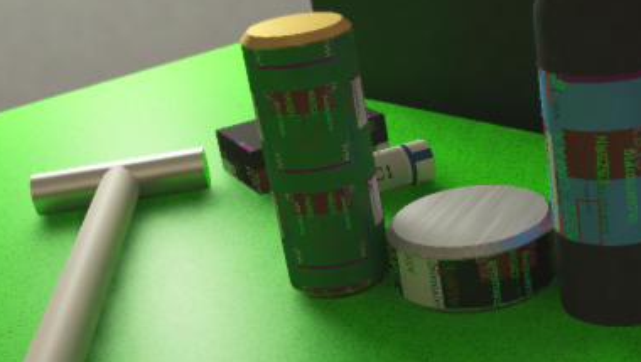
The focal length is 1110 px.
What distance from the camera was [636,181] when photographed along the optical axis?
1.490 feet

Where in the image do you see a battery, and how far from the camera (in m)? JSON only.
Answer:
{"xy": [403, 165], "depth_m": 0.676}

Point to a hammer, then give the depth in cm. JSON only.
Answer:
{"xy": [90, 263], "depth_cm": 59.5}

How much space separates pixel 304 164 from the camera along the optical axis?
1.742 ft

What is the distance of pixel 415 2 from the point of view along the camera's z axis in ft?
2.641

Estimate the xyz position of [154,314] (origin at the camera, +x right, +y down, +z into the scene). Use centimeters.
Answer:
(-8.4, 6.8, 58.0)

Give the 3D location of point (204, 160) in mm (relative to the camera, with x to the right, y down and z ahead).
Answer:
(-75, -13, 749)

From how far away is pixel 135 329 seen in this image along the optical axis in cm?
56.7

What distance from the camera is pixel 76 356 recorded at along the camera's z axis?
512 millimetres

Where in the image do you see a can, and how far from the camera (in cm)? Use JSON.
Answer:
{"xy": [473, 250], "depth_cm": 50.3}

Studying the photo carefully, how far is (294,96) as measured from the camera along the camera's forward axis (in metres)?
0.520

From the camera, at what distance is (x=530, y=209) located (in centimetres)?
53.2

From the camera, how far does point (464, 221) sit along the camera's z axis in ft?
1.747
